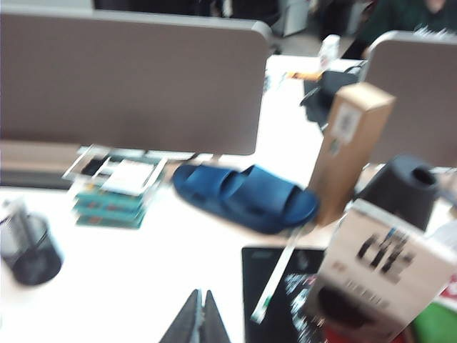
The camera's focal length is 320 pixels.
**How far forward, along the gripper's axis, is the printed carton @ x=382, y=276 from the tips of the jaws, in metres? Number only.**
0.210

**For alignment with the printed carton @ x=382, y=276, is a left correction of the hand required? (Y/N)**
N

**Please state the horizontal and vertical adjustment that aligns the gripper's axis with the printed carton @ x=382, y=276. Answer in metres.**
right: 0.185 and down: 0.232

